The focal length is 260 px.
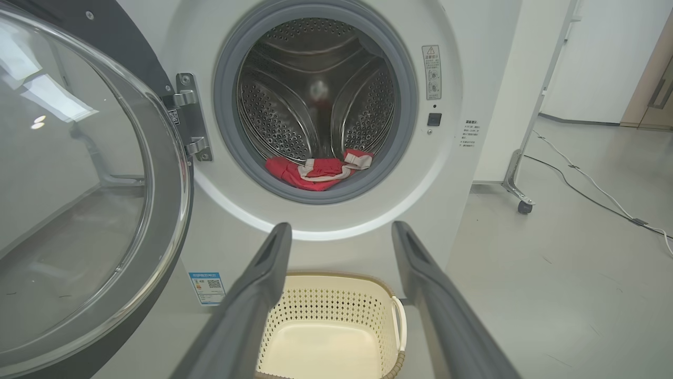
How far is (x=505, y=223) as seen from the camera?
92.9 cm

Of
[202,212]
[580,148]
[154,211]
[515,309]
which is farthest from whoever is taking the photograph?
[580,148]

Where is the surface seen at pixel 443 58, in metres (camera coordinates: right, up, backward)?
(0.152, 0.203, -0.361)

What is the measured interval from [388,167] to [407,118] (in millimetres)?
86

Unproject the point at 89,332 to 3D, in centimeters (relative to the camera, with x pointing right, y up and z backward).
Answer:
(-21.6, -11.5, -21.0)

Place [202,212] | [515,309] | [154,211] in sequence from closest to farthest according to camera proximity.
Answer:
1. [154,211]
2. [202,212]
3. [515,309]

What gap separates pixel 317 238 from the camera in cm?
49.4

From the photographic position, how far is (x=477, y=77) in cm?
37.0

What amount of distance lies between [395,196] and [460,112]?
17.2cm

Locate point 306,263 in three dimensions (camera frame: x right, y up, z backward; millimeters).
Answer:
(-61, -127, -519)

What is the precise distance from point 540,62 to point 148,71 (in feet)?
3.84

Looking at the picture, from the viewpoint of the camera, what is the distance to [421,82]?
0.38m

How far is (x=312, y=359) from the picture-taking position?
0.51m

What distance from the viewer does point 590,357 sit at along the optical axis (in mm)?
514

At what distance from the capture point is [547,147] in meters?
1.67

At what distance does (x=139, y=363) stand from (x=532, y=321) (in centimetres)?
85.9

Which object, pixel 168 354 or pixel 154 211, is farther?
pixel 168 354

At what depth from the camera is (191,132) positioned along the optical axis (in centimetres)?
38.1

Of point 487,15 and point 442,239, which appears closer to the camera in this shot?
point 487,15

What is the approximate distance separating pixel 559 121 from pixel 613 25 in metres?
0.80

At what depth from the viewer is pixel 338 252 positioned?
51.1cm

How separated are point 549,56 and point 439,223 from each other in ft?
2.88

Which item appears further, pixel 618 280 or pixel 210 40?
pixel 618 280
